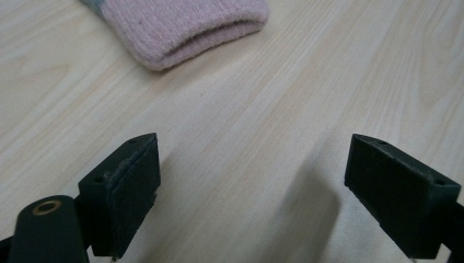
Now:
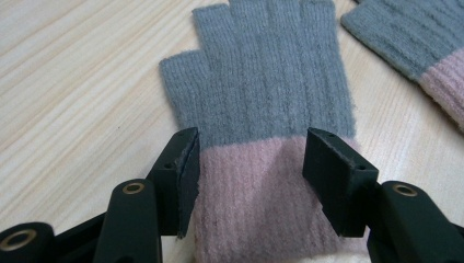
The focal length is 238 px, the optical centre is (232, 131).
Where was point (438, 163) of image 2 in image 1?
[345, 49]
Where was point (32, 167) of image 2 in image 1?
out of view
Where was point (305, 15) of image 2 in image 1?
out of view
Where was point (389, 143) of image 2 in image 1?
[304, 30]
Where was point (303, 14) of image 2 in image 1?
out of view
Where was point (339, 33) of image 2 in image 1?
out of view
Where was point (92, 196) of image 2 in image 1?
[25, 45]
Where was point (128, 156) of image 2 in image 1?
[64, 20]
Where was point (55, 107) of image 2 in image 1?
out of view
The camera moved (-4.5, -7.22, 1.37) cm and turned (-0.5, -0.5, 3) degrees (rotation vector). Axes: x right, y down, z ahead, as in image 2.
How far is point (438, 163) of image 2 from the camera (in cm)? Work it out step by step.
Same point in image 1: (345, 49)
Lens distortion: small
With the camera's turn undone = (345, 49) rotated by (0.5, 0.5, -3) degrees = (343, 40)
Disparity in y = 40 - 163 = -123 px
Pixels from centre = 40 - 131 = -91 px
Depth = (focal length * move down - pixels from centre * move ahead) / disparity = (238 * (-7.22) - (-91) * 1.37) / (-123) = (-1718.36 - (-124.67)) / (-123) = -1593.69 / (-123) = 13.0 cm
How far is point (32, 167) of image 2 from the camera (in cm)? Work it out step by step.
Same point in image 1: out of view, so can't triangulate
Estimated depth ≈ 11.7 cm
